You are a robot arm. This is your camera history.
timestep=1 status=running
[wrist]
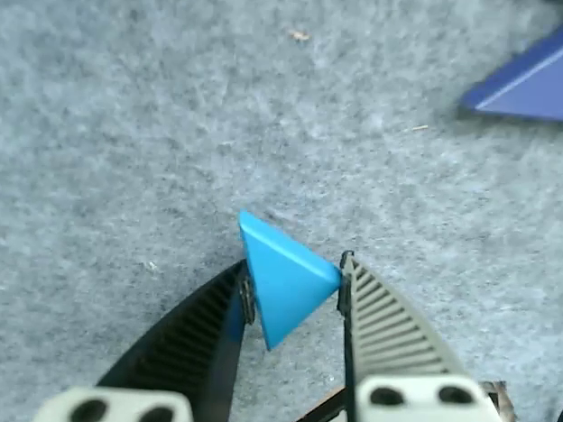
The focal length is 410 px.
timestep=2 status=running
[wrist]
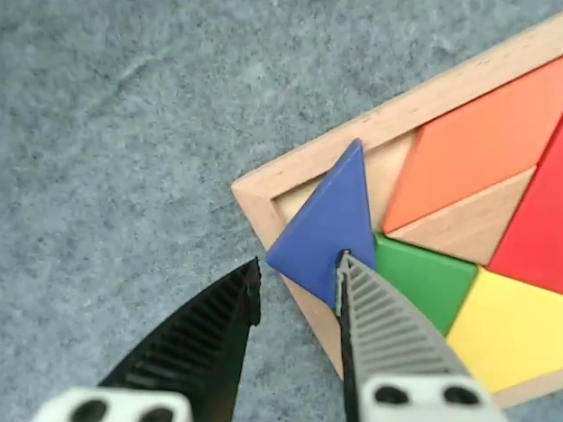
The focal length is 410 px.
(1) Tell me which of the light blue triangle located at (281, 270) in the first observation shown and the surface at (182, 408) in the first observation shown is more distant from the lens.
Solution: The light blue triangle located at (281, 270) in the first observation shown
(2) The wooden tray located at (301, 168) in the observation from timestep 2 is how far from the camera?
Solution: 5.0 inches
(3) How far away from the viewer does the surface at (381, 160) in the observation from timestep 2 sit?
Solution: 5.1 inches
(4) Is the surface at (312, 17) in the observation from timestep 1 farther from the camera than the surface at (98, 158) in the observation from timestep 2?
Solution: No
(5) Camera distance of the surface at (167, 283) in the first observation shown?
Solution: 5.6 inches
